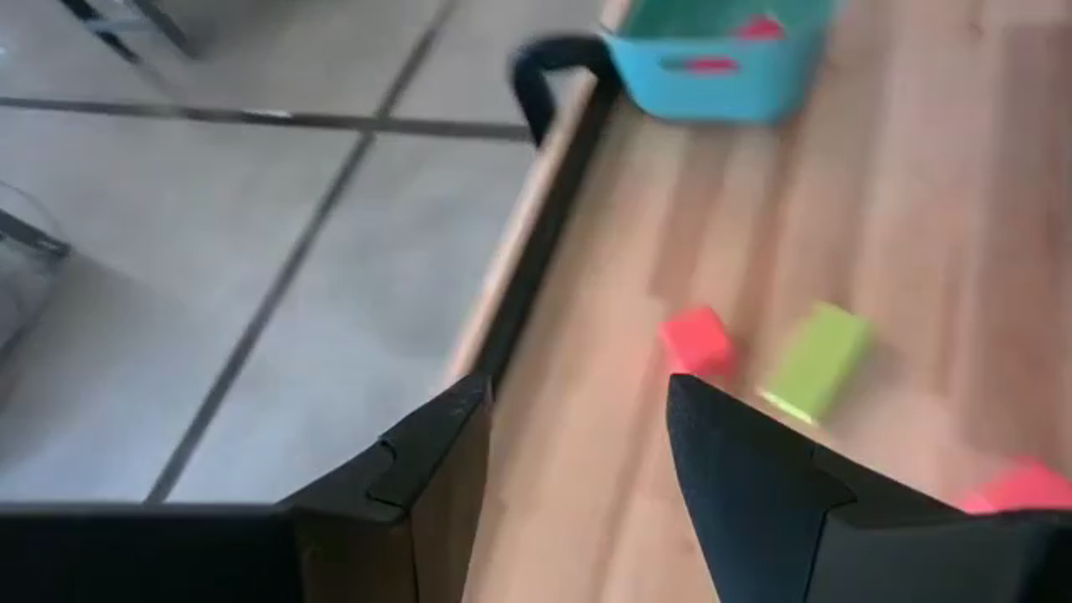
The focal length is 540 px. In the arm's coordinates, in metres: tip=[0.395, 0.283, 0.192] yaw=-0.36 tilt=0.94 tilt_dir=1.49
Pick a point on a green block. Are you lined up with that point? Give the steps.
Green block: pixel (828, 344)
Going straight down, the gripper lands at: (699, 538)
Gap right in the image ~ 0.078 m
Gap up in the image ~ 0.087 m
Image right, in the arm's axes = (cos(yaw), sin(yaw)) = (cos(-0.36), sin(-0.36)) = (0.936, -0.352)
Image up, in the arm's axes = (-sin(yaw), cos(yaw)) = (0.352, 0.936)
Move = gap right * image right + gap up * image up = 0.078 * (0.936, -0.352) + 0.087 * (0.352, 0.936) = (0.104, 0.054) m
Target = tip + move = (0.395, 0.283) + (0.104, 0.054) = (0.499, 0.337) m
Length of the move = sqrt(0.104**2 + 0.054**2) = 0.117 m
Lined up (within 0.02 m)? 0.117 >= 0.02, so no
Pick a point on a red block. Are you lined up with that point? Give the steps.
Red block: pixel (694, 334)
Going straight down, the gripper lands at: (699, 538)
Gap right in the image ~ 0.014 m
Gap up in the image ~ 0.097 m
Image right, in the arm's axes = (cos(yaw), sin(yaw)) = (cos(-0.36), sin(-0.36)) = (0.936, -0.352)
Image up, in the arm's axes = (-sin(yaw), cos(yaw)) = (0.352, 0.936)
Move = gap right * image right + gap up * image up = 0.014 * (0.936, -0.352) + 0.097 * (0.352, 0.936) = (0.047, 0.086) m
Target = tip + move = (0.395, 0.283) + (0.047, 0.086) = (0.442, 0.369) m
Length of the move = sqrt(0.047**2 + 0.086**2) = 0.098 m
Lined up (within 0.02 m)? 0.098 >= 0.02, so no
